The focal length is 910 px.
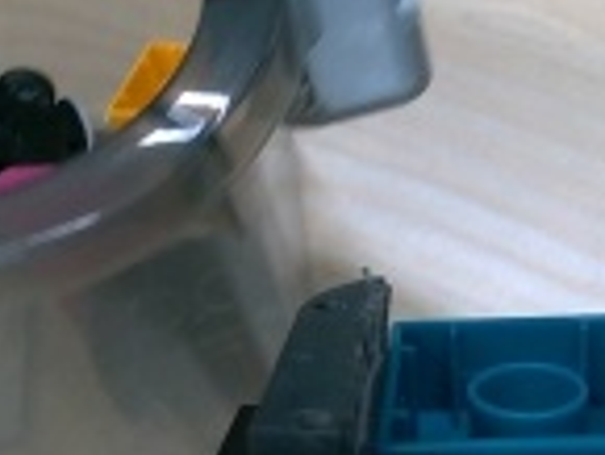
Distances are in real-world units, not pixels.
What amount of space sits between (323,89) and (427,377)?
0.172 ft

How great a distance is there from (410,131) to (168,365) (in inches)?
5.42

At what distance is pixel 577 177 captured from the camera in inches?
9.74

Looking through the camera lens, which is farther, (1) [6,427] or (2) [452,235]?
(2) [452,235]

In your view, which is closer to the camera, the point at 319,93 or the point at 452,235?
the point at 319,93

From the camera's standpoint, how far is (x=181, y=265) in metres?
0.130

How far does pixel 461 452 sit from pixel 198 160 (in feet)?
0.150

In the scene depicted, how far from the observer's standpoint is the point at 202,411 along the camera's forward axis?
0.171 m

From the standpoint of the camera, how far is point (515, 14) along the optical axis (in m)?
0.288

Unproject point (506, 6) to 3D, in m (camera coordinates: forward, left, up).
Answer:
(0.291, -0.066, 0.071)

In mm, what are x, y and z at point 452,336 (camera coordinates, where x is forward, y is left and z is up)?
(101, -17, -12)

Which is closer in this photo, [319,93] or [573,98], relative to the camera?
[319,93]

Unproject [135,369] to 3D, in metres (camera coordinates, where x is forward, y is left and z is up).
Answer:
(0.152, 0.026, -0.023)

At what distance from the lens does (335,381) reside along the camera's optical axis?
0.081m

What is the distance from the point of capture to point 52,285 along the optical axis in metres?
0.105

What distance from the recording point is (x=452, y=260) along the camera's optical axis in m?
0.241

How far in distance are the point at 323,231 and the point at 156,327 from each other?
0.385ft

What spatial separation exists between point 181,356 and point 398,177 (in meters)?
0.123

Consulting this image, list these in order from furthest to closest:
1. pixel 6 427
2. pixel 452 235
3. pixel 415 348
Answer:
pixel 452 235 → pixel 6 427 → pixel 415 348

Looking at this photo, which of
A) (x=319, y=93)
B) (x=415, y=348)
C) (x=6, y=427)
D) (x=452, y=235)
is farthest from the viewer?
(x=452, y=235)

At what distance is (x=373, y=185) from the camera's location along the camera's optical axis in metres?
0.261

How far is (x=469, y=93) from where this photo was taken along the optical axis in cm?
27.3

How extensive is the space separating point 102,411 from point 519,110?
0.157m
